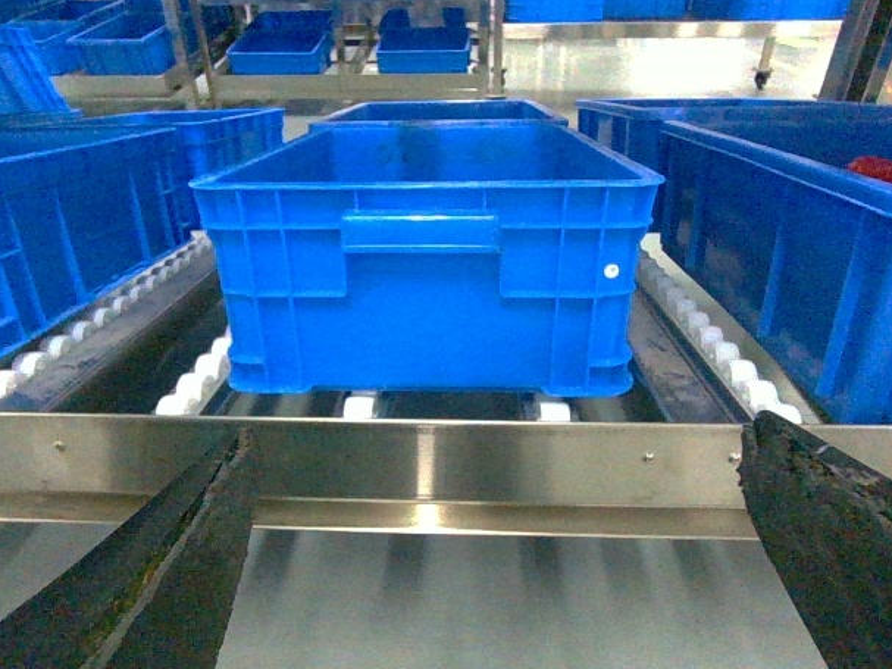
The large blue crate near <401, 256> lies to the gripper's left.
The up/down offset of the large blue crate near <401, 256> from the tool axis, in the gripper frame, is 8.8 centimeters down.
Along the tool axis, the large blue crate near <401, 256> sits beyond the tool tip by 29.4 centimeters.
